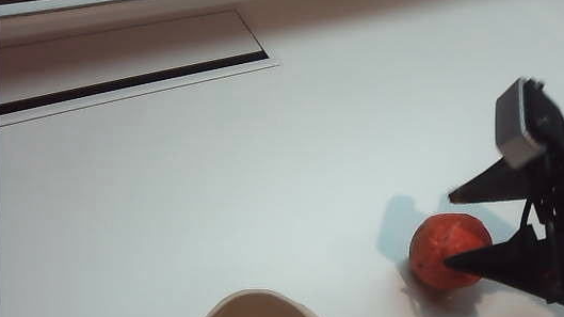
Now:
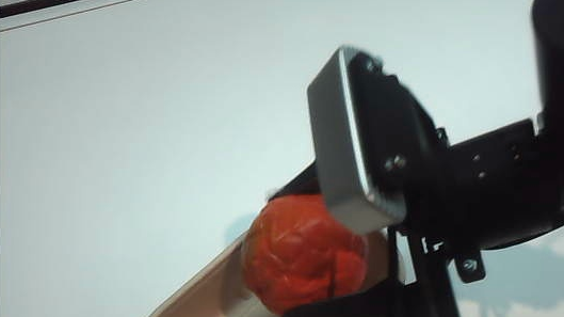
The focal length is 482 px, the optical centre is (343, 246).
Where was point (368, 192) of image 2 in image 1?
moved
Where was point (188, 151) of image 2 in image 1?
[131, 250]
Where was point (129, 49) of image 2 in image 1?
[76, 154]
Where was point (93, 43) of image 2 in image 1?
[40, 148]
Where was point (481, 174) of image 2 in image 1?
moved
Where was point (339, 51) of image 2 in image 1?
moved
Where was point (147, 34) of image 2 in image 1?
[95, 139]
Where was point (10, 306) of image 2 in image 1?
out of view
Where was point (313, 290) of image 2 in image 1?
moved
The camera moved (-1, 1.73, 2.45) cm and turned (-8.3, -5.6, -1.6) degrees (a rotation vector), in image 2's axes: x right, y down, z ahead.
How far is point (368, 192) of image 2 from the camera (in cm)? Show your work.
Match in image 1: it moved, so can't triangulate
Depth ≈ 16.8 cm
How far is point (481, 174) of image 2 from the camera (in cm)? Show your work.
Match in image 1: it moved, so can't triangulate
Depth ≈ 22.7 cm
